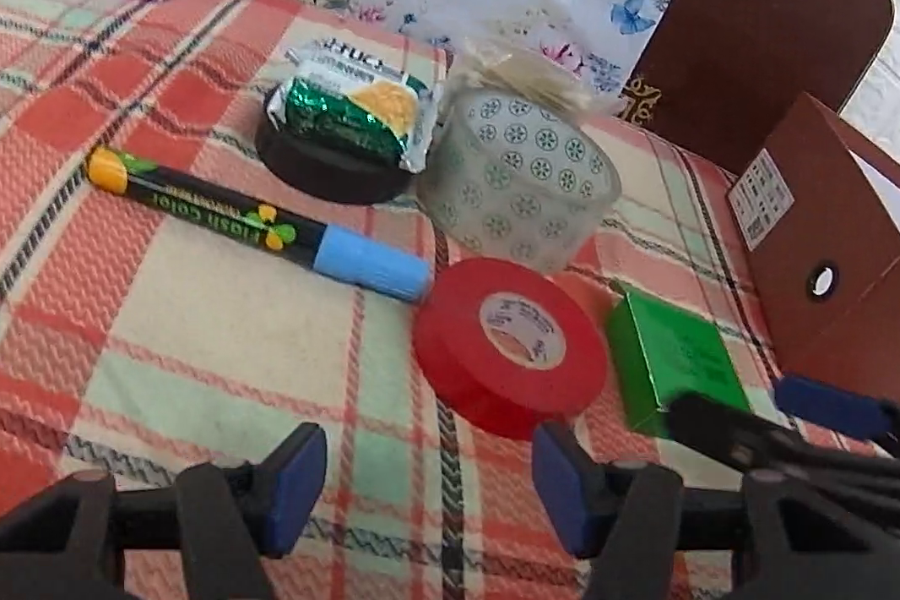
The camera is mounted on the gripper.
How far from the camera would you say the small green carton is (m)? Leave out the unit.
0.251
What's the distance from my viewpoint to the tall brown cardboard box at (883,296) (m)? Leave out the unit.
0.268
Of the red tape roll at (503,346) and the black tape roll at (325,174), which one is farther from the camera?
black tape roll
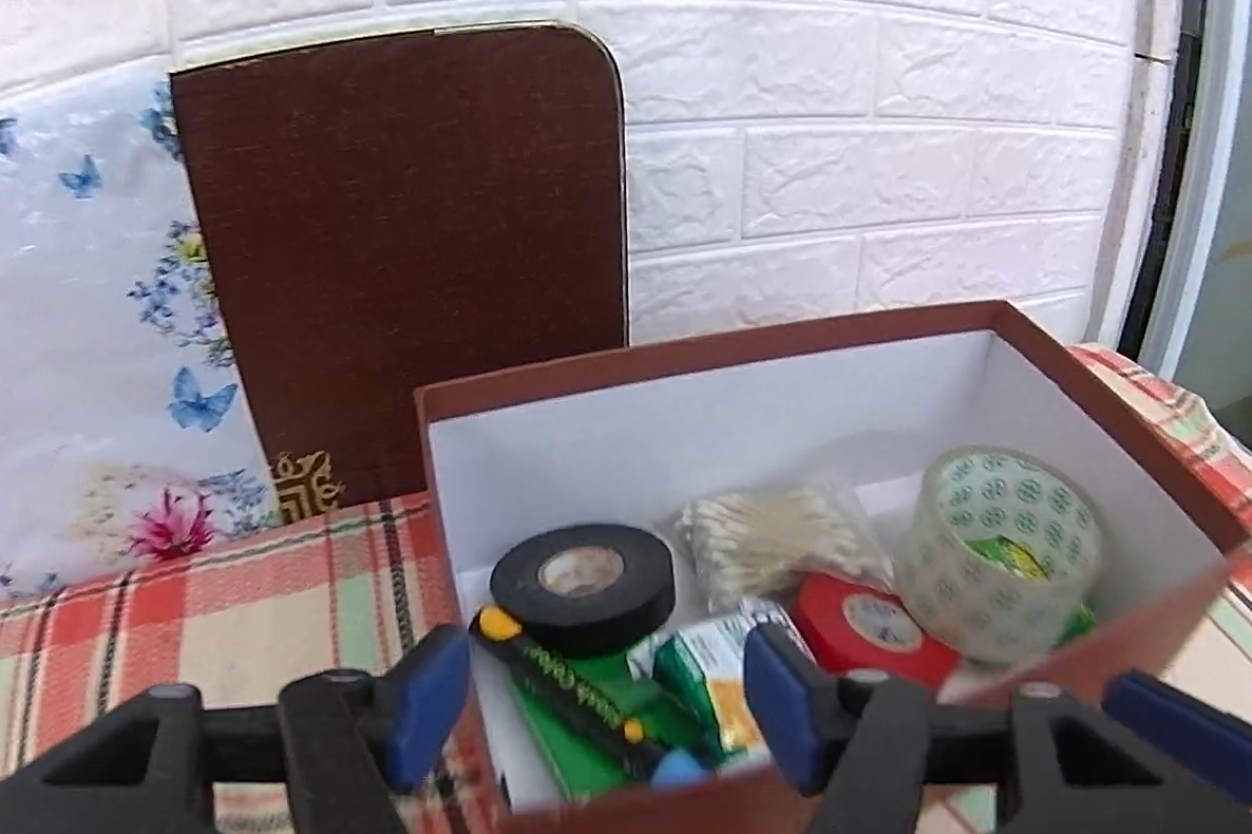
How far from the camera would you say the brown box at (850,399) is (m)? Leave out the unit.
0.365
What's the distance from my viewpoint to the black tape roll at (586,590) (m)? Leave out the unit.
0.319
